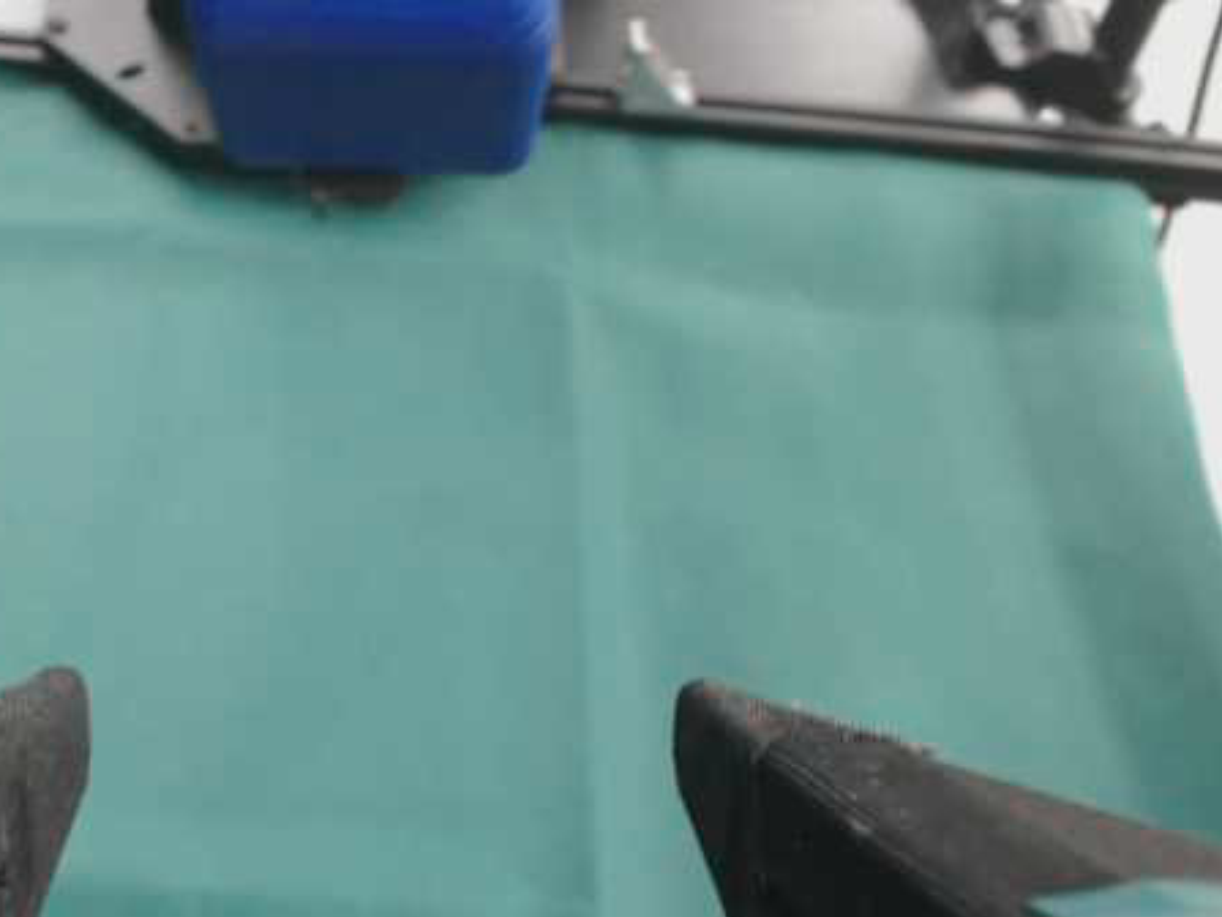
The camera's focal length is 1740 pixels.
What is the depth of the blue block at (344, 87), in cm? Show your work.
Actual span ≈ 11.4 cm
Endpoints: (205, 87), (546, 87)
Span in the image = 546 - 205 = 341 px
Distance from the camera = focal length * actual span / span in the image = 1740 * 11.4 / 341 = 58.2 cm
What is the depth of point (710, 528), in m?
0.56
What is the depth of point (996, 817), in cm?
11.7
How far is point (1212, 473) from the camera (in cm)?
59.5
